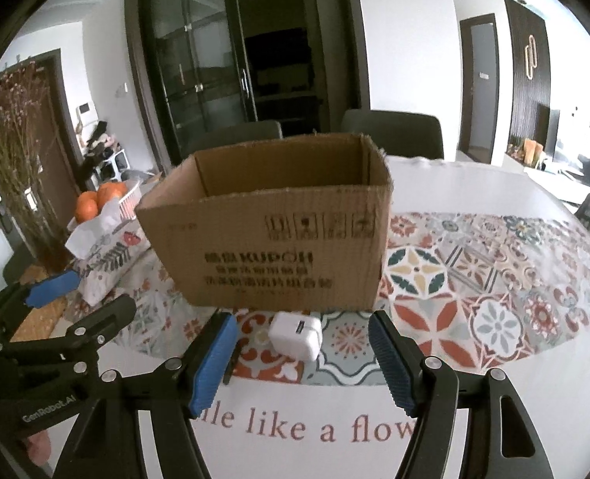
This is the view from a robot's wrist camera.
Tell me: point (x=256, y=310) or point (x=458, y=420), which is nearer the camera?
Point (x=458, y=420).
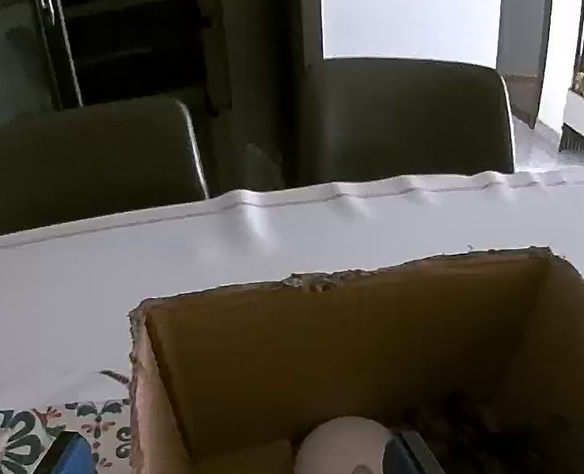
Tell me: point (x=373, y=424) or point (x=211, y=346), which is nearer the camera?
Point (x=211, y=346).
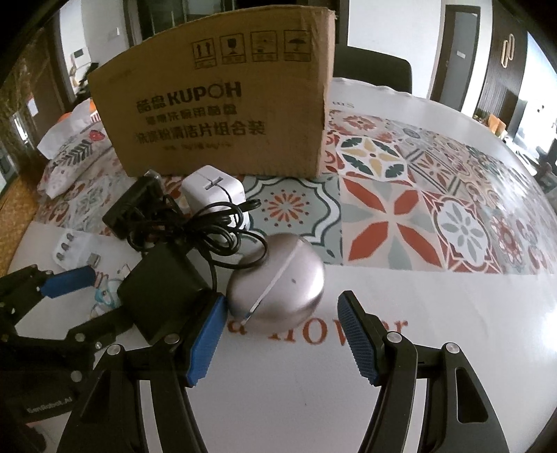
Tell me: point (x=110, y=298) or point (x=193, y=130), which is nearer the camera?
Point (x=110, y=298).
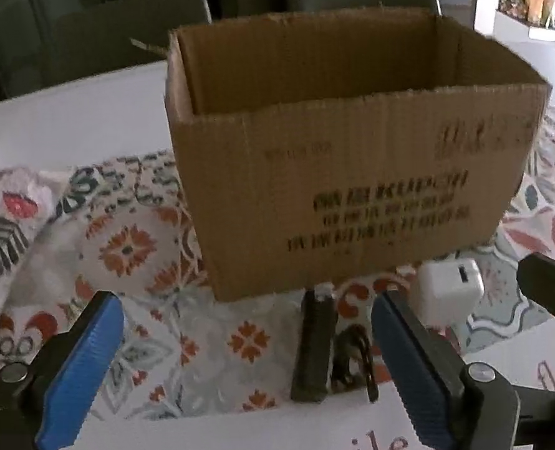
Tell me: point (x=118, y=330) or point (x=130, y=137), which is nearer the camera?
Point (x=118, y=330).
